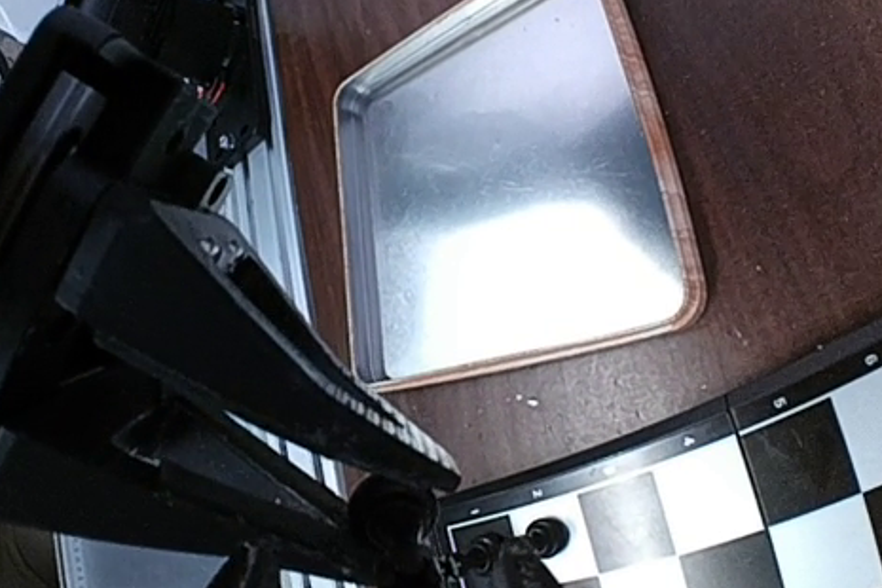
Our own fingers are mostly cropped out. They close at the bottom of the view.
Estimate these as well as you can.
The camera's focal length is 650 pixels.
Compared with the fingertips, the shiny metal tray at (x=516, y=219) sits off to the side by 5.9 centimeters to the right.
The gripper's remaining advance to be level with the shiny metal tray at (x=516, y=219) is 18.5 centimeters.
